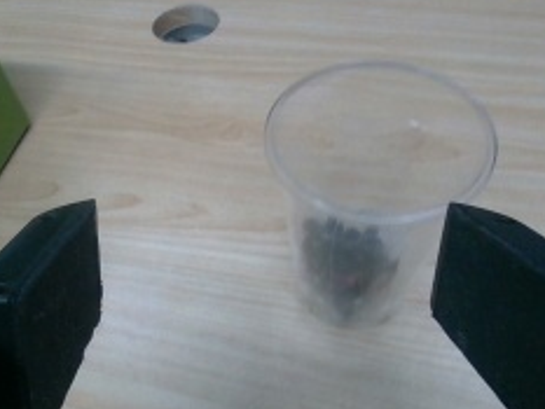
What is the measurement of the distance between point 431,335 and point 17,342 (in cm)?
19.0

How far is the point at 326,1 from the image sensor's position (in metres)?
0.381

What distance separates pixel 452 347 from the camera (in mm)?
218

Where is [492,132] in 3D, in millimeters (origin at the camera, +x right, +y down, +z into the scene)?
(66, -22, 162)

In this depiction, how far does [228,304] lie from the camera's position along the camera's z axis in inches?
9.10

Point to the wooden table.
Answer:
(214,400)

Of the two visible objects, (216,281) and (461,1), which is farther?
(461,1)

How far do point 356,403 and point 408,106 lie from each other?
0.116m

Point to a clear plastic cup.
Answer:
[377,181]

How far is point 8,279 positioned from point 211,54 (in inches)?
11.91

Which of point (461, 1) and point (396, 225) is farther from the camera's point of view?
point (461, 1)

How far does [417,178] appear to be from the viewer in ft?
0.607

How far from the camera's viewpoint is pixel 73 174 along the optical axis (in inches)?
11.19

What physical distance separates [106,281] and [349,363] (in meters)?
0.119

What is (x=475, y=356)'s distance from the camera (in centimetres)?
9.4

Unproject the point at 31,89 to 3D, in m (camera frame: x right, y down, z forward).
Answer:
(-0.165, -0.079, 0.334)

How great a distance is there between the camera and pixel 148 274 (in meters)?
0.242

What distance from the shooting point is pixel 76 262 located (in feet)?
0.276

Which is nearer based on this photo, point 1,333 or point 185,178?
point 1,333
